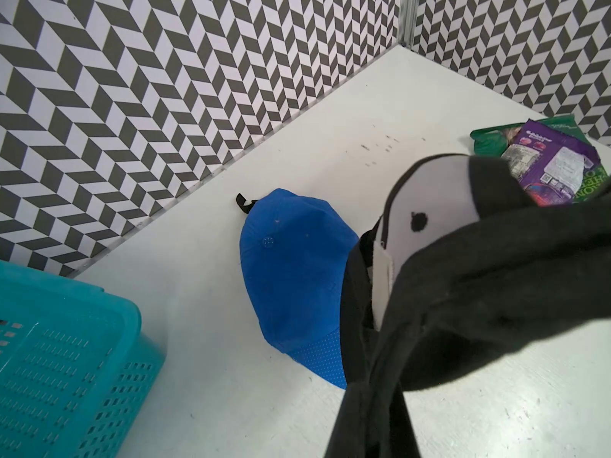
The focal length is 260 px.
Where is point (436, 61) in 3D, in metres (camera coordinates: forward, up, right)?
(0.658, 0.419, 0.354)

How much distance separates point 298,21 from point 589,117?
598 mm

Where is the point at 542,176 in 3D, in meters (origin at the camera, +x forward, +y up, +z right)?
(0.336, 0.074, 0.352)

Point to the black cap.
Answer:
(450, 362)

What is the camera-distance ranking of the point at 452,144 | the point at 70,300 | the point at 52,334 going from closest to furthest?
the point at 70,300
the point at 52,334
the point at 452,144

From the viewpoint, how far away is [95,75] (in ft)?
1.195

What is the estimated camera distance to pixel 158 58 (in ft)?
1.283

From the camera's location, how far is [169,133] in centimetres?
45.7

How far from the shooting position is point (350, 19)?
547 millimetres

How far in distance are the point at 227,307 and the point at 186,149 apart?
274mm

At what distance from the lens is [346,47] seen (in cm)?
58.4

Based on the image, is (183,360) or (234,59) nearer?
(183,360)

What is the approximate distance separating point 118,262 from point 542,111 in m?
0.872

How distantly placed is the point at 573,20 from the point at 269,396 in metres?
0.759

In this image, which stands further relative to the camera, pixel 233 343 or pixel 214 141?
pixel 214 141

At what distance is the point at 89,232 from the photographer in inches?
18.29

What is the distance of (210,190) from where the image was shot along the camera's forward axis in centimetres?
49.7

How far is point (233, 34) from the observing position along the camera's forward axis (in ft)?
1.411
